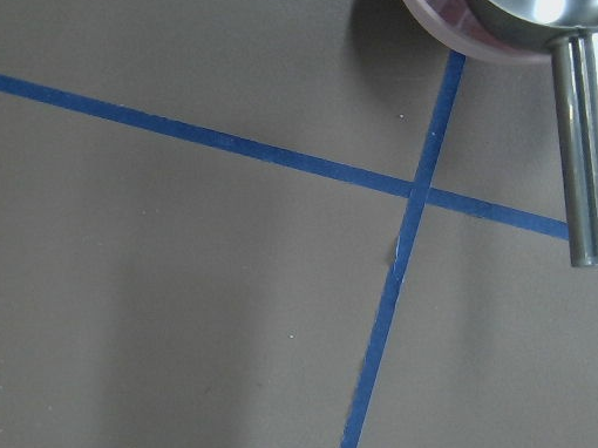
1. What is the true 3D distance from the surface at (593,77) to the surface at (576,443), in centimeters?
22.5 cm
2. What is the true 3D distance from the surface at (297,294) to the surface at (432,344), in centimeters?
8.7 cm
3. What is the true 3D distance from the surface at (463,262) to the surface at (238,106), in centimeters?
16.6 cm
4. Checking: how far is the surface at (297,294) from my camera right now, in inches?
13.1 in
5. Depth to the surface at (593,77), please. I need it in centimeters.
22.8 cm
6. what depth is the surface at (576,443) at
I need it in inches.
13.0 in
